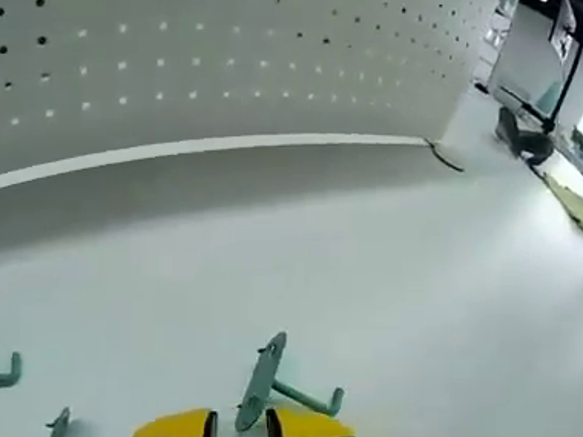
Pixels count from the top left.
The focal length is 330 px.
Query: Depth-wise, the pegboard at (151, 36) or the green hook at (275, 384): which comes first?
Result: The green hook
Query: what is distance between the green hook at (275, 384) and the pegboard at (151, 36)
[cm]
Result: 21.1 cm
Query: Compute the depth of pixel (352, 387) in camera coordinates. [cm]
Result: 13.7 cm
Query: Is the separation between pixel (68, 48) and the camera under 40 cm?
Result: Yes
Query: Can you tell how far pixel (243, 8) is from the camera in cm?
Result: 18.8 cm
Query: More than 46 cm between the camera and pixel (434, 215)?
Result: No
Query: Who's closer to the camera, pixel (98, 413) or pixel (187, 134)?
Result: Pixel (98, 413)
